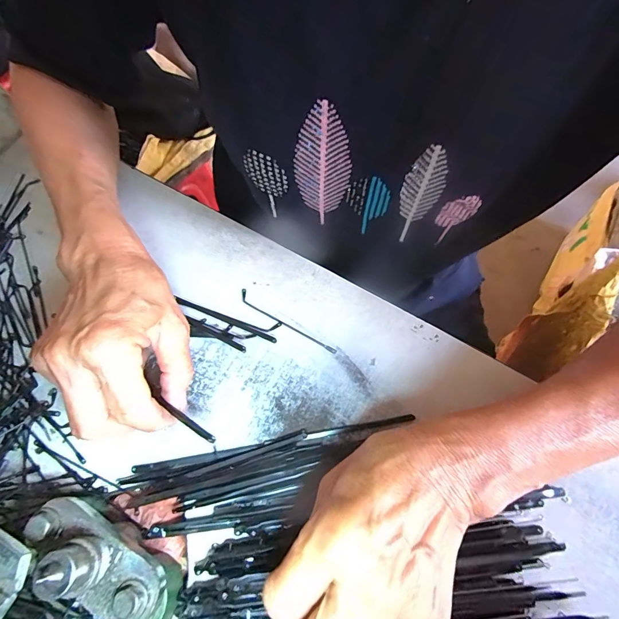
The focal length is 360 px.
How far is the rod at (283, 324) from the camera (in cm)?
27.4
